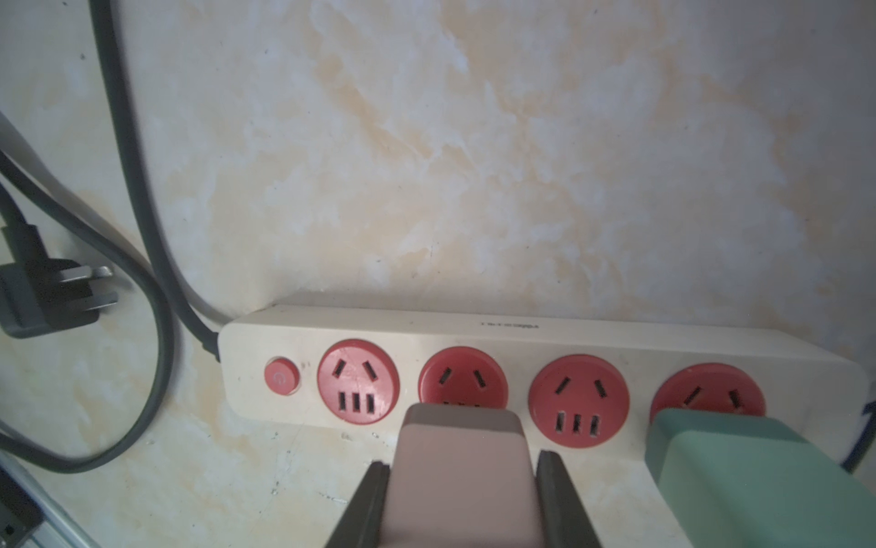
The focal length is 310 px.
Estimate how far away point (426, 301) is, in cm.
15.1
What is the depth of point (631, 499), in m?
0.158
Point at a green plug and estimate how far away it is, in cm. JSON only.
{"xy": [739, 471], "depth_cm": 8.9}
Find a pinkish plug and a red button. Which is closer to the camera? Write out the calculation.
Pinkish plug: pixel (456, 427), depth ≈ 8.8 cm
Red button: pixel (281, 376), depth ≈ 13.9 cm
Comparison: 8.8 < 13.9
Closer: pinkish plug
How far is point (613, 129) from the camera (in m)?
0.124
